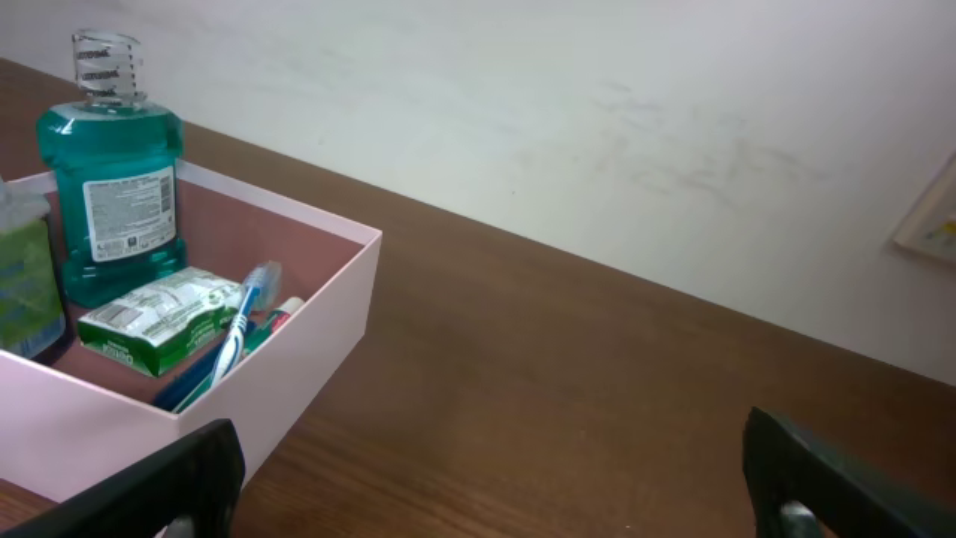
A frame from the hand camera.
Q: How far should the hand move laterally to line up with the bottle seen at 111,136?
A: Left by 21.6 cm
Q: By how much, and which way, is the blue plastic toothbrush seen at 260,284 off to the side of the gripper?
A: Left by 15.2 cm
Q: How far ahead of the fingertips, in the direction they point, is the bottle seen at 111,136?
A: About 21.7 cm
Q: Given the gripper's current pointing direction, how far ahead of the fingertips is the blue plastic toothbrush seen at 260,284?
A: About 23.2 cm
Q: In the end effector frame, what up/down move lines me up with the bottle seen at 111,136?
A: Up by 2.4 cm
